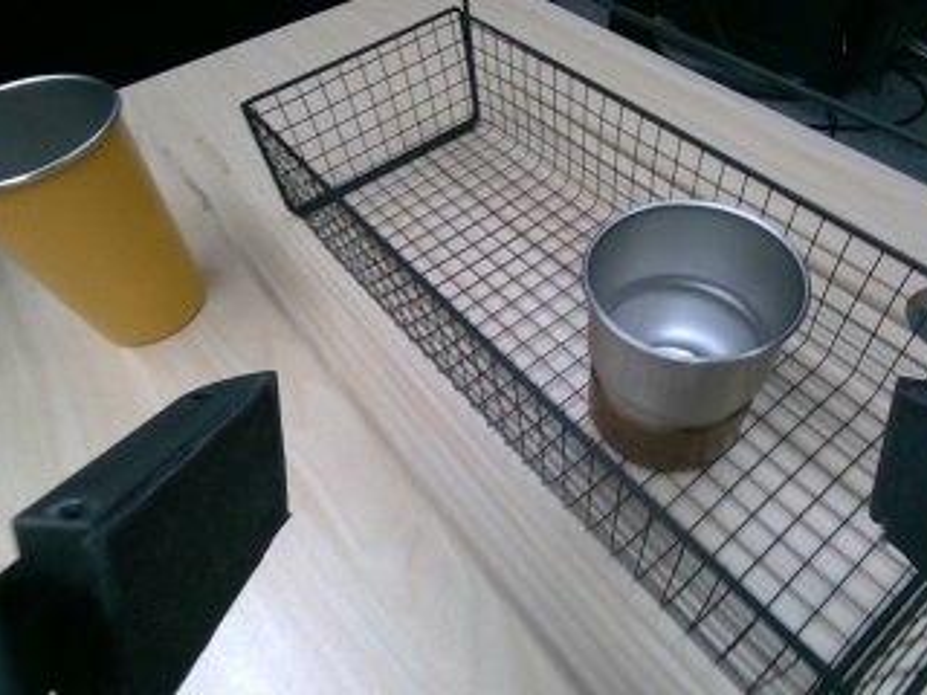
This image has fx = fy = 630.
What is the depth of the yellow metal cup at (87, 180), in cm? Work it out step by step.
True size: about 7.3 cm
Edge pixels: (22, 264), (126, 132)
Size in pixels = sqrt((126 - 22)^2 + (264 - 132)^2) = 168 px
Depth = focal length * true size / size in pixels = 630 * 7.3 / 168 = 27.4 cm
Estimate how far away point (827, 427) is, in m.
0.28
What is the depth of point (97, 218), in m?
0.27
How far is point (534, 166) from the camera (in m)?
0.41
